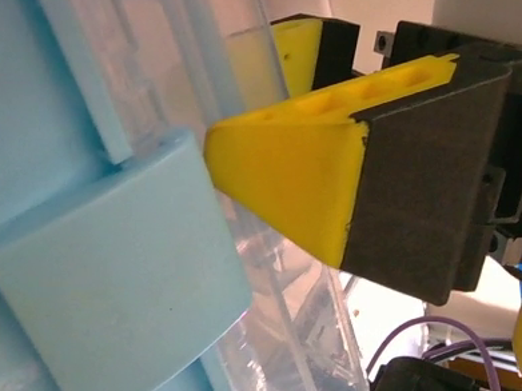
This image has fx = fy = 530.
To be level with the blue latch at (x=115, y=280), the gripper must still advance 0.7 inches.
Measured against the claw, the blue latch at (x=115, y=280) lies left.
